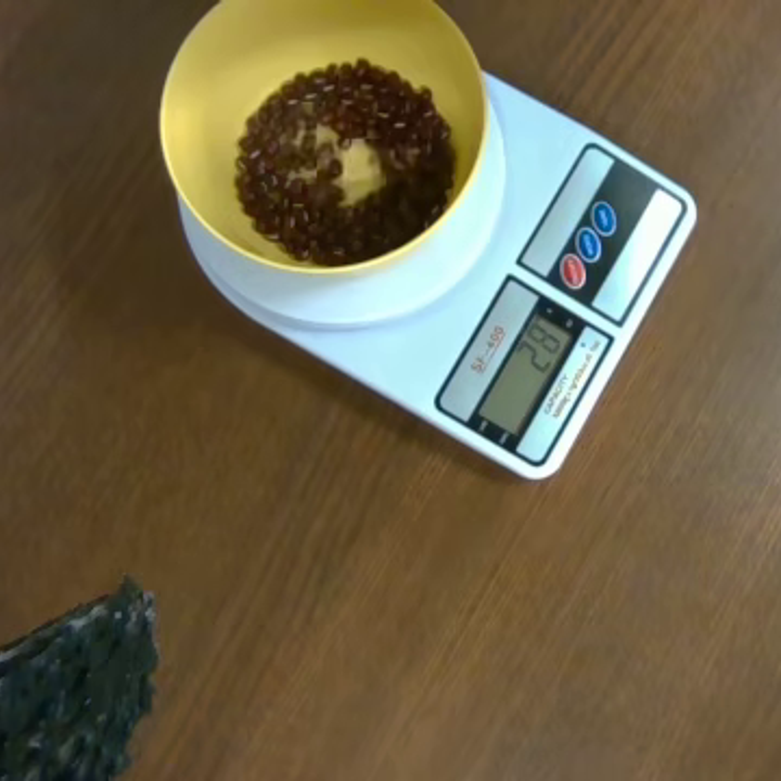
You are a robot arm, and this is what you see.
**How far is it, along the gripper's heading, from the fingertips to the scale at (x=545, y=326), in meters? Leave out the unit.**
0.225

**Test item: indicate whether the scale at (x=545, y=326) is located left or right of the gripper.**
right

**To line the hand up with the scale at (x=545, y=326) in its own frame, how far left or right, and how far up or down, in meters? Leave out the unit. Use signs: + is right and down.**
(0.024, 0.040)

